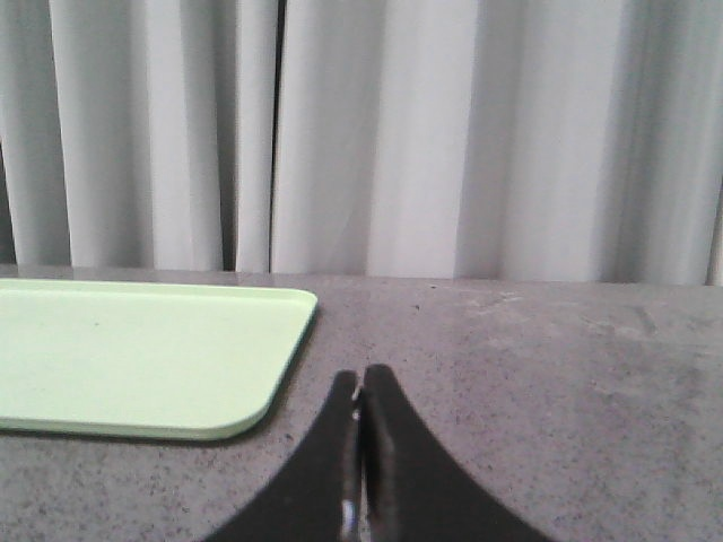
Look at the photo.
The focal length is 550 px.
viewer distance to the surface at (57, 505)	27.9 cm
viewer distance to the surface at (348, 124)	65.6 cm
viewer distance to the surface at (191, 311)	54.3 cm
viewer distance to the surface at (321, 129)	65.1 cm
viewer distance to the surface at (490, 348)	47.2 cm
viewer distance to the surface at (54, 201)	72.5 cm
